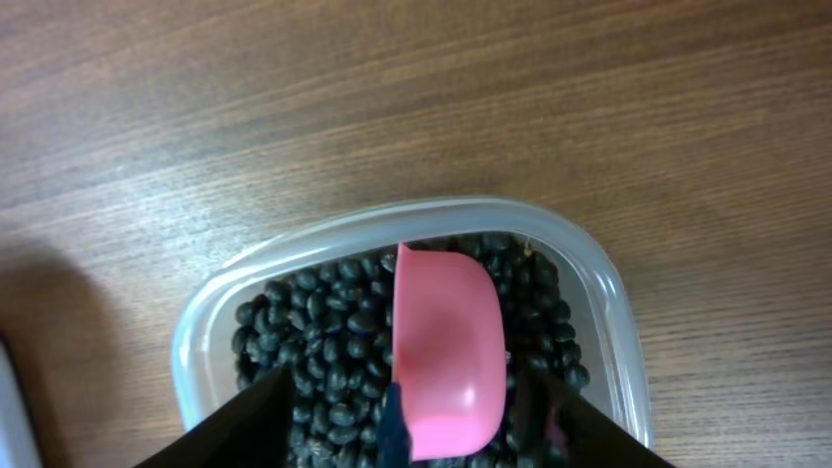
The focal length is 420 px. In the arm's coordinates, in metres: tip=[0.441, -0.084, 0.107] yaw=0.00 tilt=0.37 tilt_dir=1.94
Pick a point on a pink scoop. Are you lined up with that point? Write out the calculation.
Pink scoop: pixel (449, 343)
Where the gripper would land: (425, 345)
Error right in the picture ≈ 0.006 m
Error up in the picture ≈ 0.000 m
Picture right, in the arm's axes = (cos(yaw), sin(yaw)) = (cos(0.00), sin(0.00)) = (1.000, 0.000)
Picture up, in the arm's axes = (-sin(yaw), cos(yaw)) = (0.000, 1.000)
Move = error right × picture right + error up × picture up = 0.006 × (1.000, 0.000) + 0.000 × (0.000, 1.000) = (0.006, 0.000) m
New position = tip + move = (0.441, -0.084) + (0.006, 0.000) = (0.447, -0.084) m
Length of the move = √(0.006² + 0.000²) = 0.006 m
Lined up (within 0.02 m)? 0.006 < 0.02, so yes
